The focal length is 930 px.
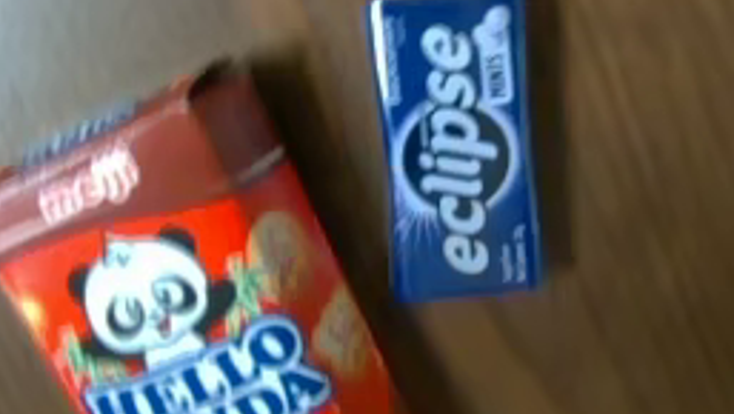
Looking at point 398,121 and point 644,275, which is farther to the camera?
point 644,275

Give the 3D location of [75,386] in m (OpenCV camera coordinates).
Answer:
(-0.070, 0.043, 0.222)

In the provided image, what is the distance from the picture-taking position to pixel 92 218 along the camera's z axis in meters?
0.210

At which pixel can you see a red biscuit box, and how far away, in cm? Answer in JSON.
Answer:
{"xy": [215, 395], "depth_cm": 22.0}

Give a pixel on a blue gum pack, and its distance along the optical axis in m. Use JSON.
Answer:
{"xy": [458, 138], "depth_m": 0.227}

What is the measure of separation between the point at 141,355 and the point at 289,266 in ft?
0.133

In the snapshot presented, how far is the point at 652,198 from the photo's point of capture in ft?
0.832

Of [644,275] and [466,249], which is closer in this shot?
[466,249]

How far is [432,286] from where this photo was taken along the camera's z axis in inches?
9.33

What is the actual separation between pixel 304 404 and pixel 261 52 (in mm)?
91

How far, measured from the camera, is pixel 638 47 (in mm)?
244

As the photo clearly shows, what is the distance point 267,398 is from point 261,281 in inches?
1.14

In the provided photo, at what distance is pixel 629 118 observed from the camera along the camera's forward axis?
249 mm

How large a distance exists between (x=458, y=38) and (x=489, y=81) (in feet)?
0.042

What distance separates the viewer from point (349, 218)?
0.254 meters

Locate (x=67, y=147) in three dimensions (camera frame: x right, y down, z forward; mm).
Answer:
(-68, -14, 211)

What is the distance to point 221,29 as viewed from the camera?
24.2cm

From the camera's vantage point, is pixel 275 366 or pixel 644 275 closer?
pixel 275 366

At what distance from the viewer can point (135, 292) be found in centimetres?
21.3
